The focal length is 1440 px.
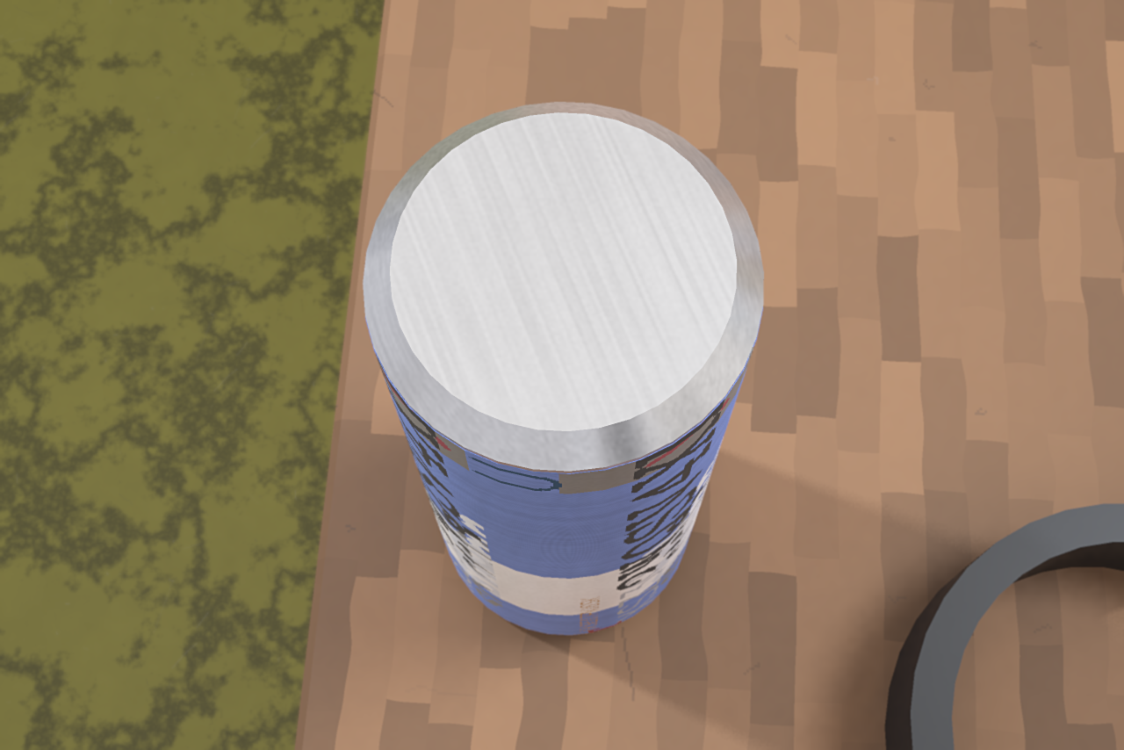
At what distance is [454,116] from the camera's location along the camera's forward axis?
13.60 inches

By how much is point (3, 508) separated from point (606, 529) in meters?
0.94

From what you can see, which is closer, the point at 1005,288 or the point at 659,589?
the point at 659,589

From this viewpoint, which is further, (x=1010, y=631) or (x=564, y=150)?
(x=1010, y=631)

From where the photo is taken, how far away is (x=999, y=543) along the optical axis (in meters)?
0.28

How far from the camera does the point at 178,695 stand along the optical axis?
3.310 ft

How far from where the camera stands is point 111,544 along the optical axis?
1.04m

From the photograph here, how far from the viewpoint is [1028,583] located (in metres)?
0.31

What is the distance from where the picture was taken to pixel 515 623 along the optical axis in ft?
0.98

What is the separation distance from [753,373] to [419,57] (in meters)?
0.11

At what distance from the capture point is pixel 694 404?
0.596 feet

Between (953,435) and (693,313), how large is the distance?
6.02 inches

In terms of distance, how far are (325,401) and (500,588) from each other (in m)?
0.83

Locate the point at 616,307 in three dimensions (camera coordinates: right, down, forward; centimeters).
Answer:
(0.7, -0.9, 18.4)

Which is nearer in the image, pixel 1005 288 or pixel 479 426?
pixel 479 426

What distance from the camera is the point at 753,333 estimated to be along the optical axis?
0.19 m

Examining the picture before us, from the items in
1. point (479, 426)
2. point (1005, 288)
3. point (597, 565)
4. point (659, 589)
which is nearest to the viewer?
point (479, 426)

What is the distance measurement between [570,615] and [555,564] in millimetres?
46

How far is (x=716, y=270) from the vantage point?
18.6 centimetres

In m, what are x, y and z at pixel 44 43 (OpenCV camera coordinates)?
(-0.428, -0.274, 1.187)

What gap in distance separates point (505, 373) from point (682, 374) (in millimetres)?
22

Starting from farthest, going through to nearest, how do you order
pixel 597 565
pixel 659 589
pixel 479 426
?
pixel 659 589
pixel 597 565
pixel 479 426

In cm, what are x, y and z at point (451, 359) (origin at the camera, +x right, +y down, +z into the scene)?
(-1.4, -0.2, 18.2)
